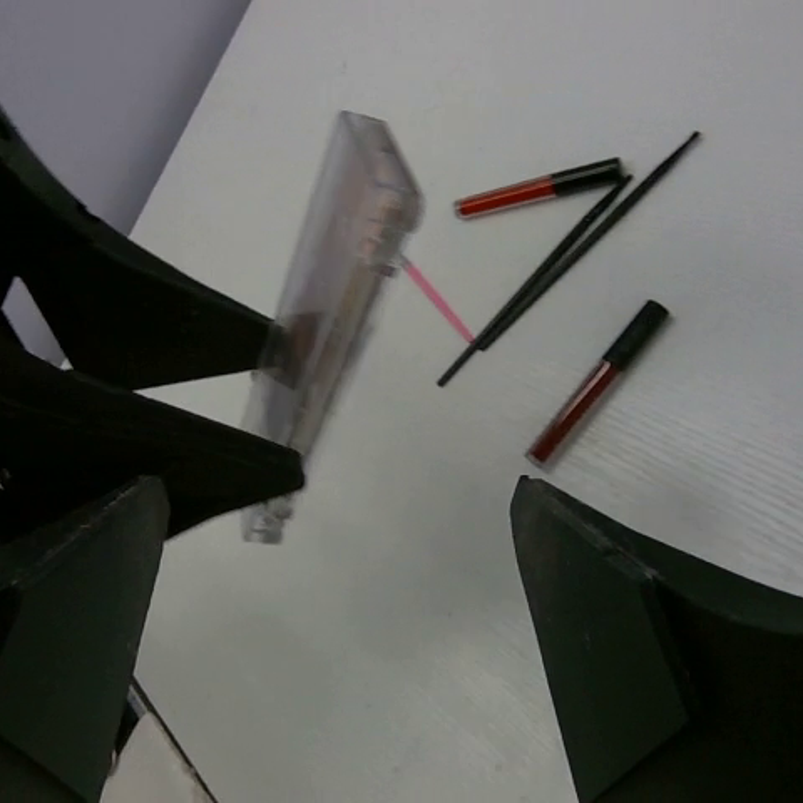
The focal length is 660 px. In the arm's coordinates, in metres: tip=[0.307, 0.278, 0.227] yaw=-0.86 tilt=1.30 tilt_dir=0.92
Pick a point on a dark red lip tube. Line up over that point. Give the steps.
Dark red lip tube: pixel (599, 174)
Going straight down, the gripper lands at: (615, 579)
Gap right in the picture ≈ 0.027 m (measured parallel to the ground, though from here the point appears left of the landing spot)
Gap up in the picture ≈ 0.220 m
Picture right, in the arm's axes = (cos(yaw), sin(yaw)) = (cos(-0.86), sin(-0.86)) = (0.652, -0.758)
Picture up, in the arm's axes = (-sin(yaw), cos(yaw)) = (0.758, 0.652)
Move = gap right * picture right + gap up * picture up = 0.027 * (0.652, -0.758) + 0.220 * (0.758, 0.652) = (0.184, 0.123) m
Goal = tip + move = (0.307, 0.278) + (0.184, 0.123) = (0.491, 0.401) m
Distance to move = sqrt(0.184^2 + 0.123^2) = 0.221 m
Lined up before the move (within 0.02 m)? 0.221 >= 0.02, so no
